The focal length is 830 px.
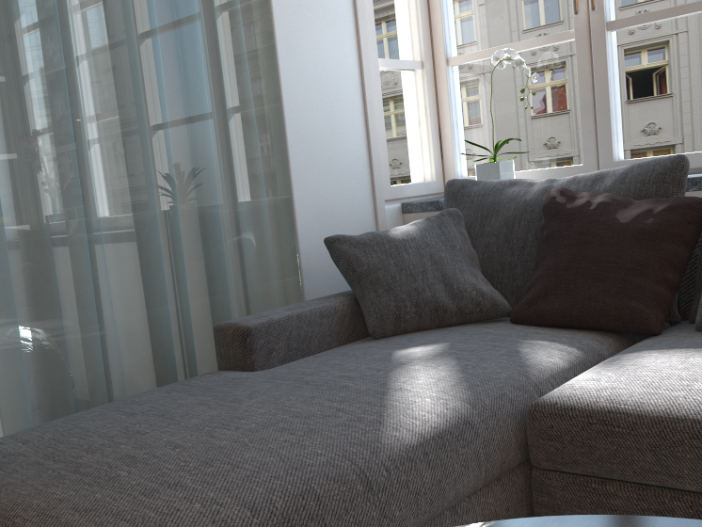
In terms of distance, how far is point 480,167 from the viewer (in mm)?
3258

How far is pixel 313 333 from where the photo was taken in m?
2.47

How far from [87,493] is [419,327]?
1.34 metres

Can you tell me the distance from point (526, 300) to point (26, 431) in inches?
56.2

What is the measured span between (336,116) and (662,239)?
4.32 ft

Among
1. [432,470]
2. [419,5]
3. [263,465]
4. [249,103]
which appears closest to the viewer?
[263,465]

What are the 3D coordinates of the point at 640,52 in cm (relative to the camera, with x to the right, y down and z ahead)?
(1959, -1430, 5848)

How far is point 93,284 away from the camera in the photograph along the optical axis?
7.60ft

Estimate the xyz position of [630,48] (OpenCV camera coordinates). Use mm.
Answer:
(19016, -14656, 58853)

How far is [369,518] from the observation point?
1.41 meters

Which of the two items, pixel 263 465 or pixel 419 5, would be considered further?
pixel 419 5

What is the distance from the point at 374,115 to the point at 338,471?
2089 mm

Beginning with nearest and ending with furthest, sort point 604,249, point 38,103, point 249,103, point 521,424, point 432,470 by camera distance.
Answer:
point 432,470 → point 521,424 → point 38,103 → point 604,249 → point 249,103

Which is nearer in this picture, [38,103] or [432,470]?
[432,470]

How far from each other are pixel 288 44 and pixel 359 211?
0.68m

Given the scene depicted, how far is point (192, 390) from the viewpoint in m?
2.07

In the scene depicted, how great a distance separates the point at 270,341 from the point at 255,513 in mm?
1084

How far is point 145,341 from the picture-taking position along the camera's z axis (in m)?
2.45

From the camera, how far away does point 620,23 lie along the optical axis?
3.10 meters

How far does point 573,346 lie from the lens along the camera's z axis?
2.18 meters

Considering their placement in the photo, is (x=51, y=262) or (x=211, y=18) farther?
(x=211, y=18)

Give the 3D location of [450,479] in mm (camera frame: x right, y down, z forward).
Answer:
(192, 419, 1609)

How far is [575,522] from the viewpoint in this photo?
1004 mm
